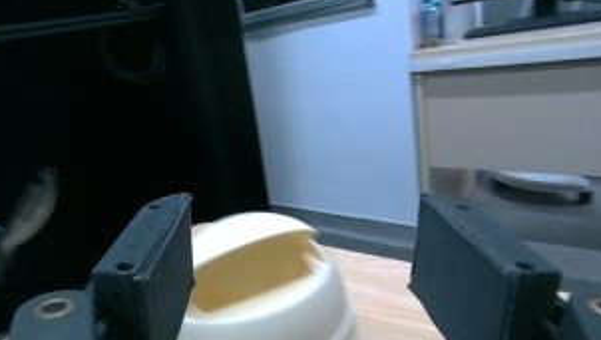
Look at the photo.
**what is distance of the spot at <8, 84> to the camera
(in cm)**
about 134.3 cm

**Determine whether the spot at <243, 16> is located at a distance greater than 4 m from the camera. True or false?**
false

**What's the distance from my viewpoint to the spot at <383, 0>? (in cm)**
about 150.6 cm

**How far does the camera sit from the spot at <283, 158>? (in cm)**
about 201.3 cm

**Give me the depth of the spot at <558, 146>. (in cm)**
about 136.8 cm

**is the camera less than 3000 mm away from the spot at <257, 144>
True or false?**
true

